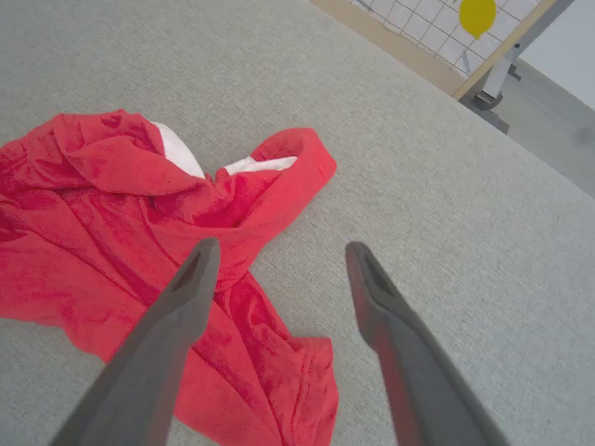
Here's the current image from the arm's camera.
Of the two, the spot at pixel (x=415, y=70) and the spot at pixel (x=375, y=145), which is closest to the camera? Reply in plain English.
In the depth comparison of the spot at pixel (x=415, y=70) and the spot at pixel (x=375, y=145), the closer one is the spot at pixel (x=375, y=145).

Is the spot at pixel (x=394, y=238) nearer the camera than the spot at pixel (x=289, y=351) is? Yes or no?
no

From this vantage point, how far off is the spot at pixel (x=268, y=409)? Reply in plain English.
From the lens, the spot at pixel (x=268, y=409) is about 20.0 cm away.

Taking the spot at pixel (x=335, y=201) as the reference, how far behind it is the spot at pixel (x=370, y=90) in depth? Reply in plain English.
Depth-wise, the spot at pixel (x=370, y=90) exceeds the spot at pixel (x=335, y=201) by 5.7 cm.

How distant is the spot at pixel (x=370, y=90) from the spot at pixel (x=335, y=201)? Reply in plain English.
Straight-line distance, the spot at pixel (x=335, y=201) to the spot at pixel (x=370, y=90): 13.6 cm.

